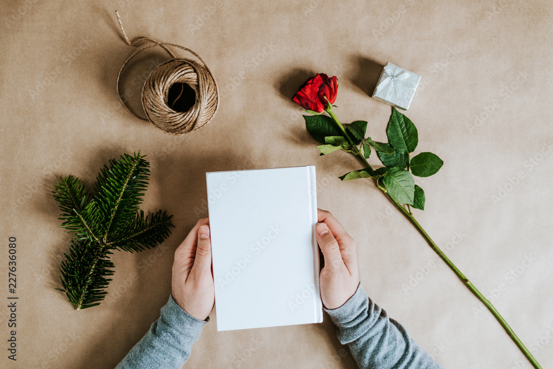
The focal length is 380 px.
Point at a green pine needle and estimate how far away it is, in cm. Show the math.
Location: (105, 226)
Opposite edges: (72, 304), (139, 151)
Size in the image = √((139 - 72)² + (304 - 151)²) = 167 px
True size ≈ 23.6 cm
Distance = focal length × true size / size in the image = 380 × 23.6 / 167 = 53.7 cm
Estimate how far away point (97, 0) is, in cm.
57.8
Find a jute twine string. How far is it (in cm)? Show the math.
Location: (169, 79)
Opposite edges: (115, 12), (205, 124)
Size in the image = √((205 - 115)² + (124 - 12)²) = 144 px
True size ≈ 18.9 cm
Distance = focal length × true size / size in the image = 380 × 18.9 / 144 = 49.9 cm
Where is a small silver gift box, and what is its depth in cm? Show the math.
Location: (396, 86)
Opposite edges: (387, 103), (405, 69)
Size in the image = √((405 - 387)² + (103 - 69)²) = 38 px
True size ≈ 5.7 cm
Distance = focal length × true size / size in the image = 380 × 5.7 / 38 = 57.0 cm
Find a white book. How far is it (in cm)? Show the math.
Location: (264, 247)
Opposite edges: (261, 170), (269, 326)
Size in the image = √((269 - 261)² + (326 - 170)²) = 156 px
True size ≈ 18.7 cm
Distance = focal length × true size / size in the image = 380 × 18.7 / 156 = 45.6 cm
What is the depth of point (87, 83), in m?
0.577
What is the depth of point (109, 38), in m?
0.578
